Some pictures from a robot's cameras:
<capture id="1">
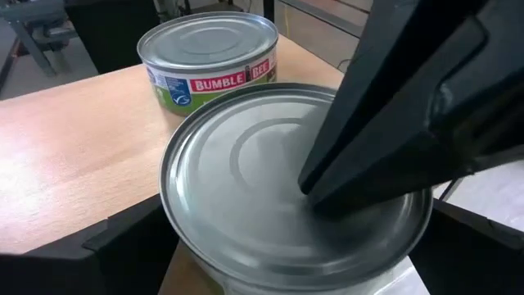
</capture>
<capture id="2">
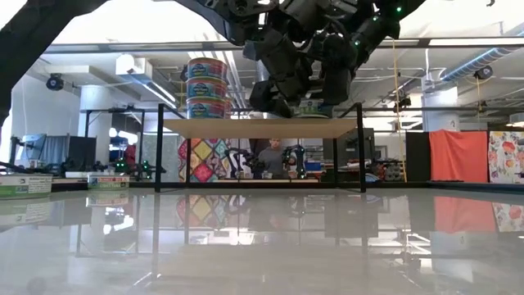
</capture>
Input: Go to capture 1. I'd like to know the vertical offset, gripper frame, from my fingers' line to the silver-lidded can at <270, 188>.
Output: Shift 1.3 cm up to line up.
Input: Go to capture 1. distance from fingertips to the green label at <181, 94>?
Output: roughly 8.7 cm
